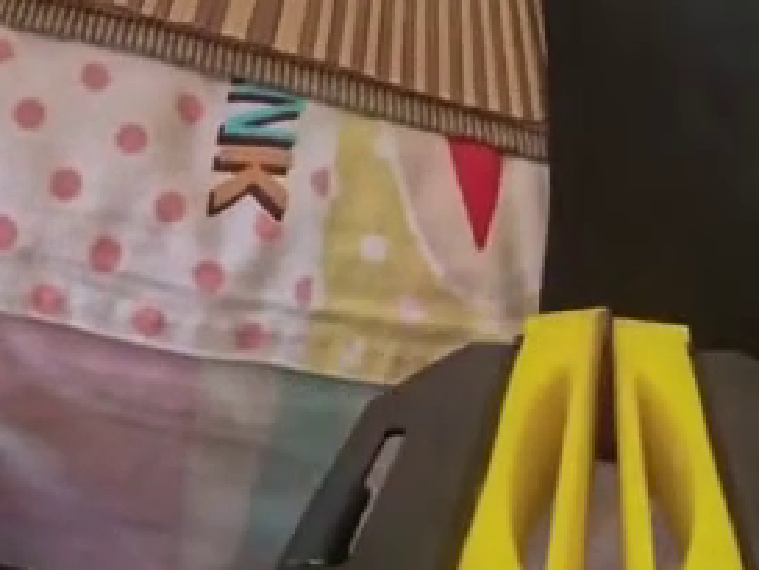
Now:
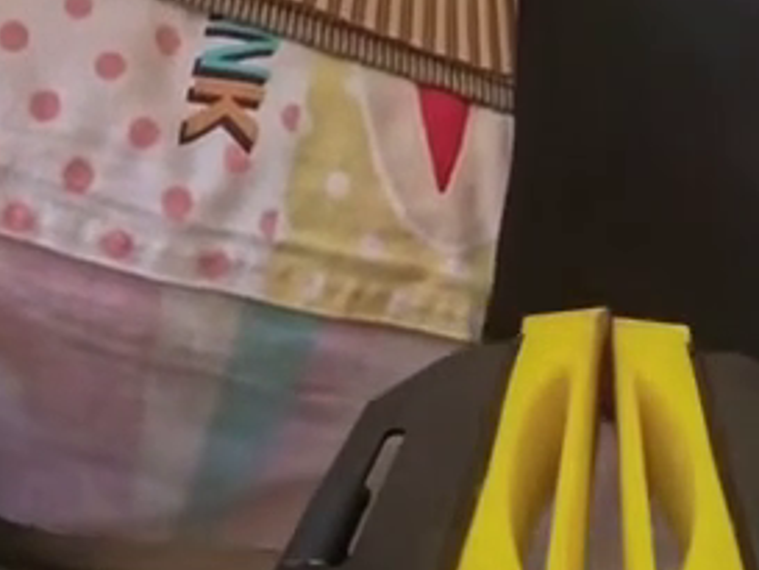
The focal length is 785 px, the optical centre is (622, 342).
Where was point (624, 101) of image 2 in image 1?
[658, 140]
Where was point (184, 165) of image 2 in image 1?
[214, 237]
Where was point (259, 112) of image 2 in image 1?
[288, 178]
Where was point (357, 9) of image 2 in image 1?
[381, 64]
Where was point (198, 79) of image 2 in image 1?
[223, 146]
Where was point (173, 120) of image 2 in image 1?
[200, 191]
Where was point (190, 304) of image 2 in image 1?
[229, 377]
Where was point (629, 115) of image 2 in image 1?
[664, 154]
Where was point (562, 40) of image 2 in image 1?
[592, 81]
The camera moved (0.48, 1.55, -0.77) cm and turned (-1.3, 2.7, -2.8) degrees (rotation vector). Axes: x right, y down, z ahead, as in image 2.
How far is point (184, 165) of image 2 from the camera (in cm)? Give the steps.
Same point in image 1: (214, 237)
Lens distortion: too large to triangulate
Depth ≈ 28.6 cm
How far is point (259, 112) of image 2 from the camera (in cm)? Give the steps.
Same point in image 1: (288, 178)
Lens distortion: too large to triangulate
Depth ≈ 30.3 cm
